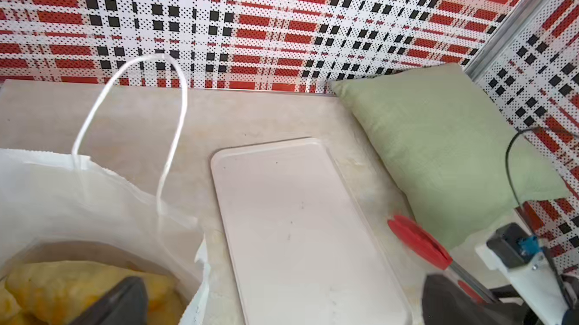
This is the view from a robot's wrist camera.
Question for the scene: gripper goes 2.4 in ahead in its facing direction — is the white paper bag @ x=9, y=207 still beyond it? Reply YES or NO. YES
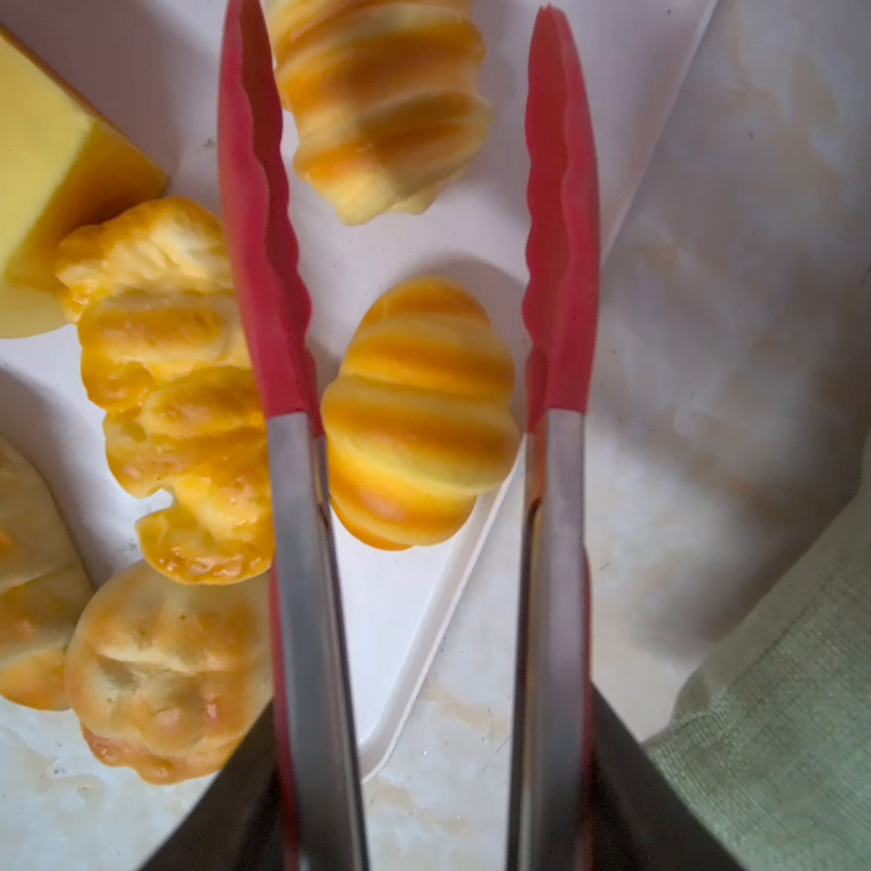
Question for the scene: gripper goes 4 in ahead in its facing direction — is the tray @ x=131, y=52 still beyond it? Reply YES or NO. YES
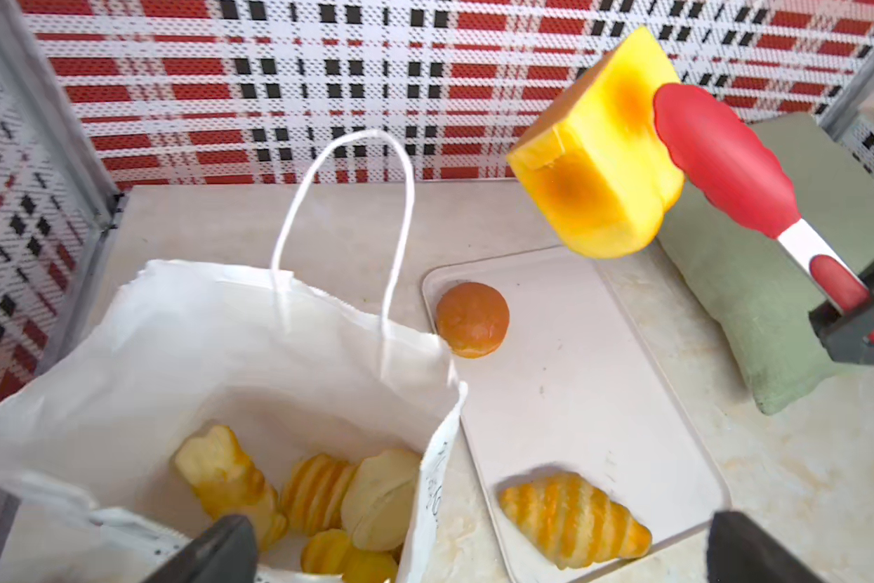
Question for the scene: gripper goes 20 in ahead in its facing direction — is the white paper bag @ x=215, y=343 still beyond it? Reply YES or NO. NO
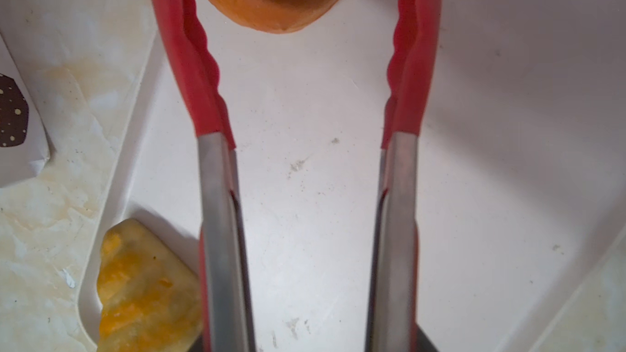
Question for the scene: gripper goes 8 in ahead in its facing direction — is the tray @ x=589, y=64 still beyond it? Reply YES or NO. NO
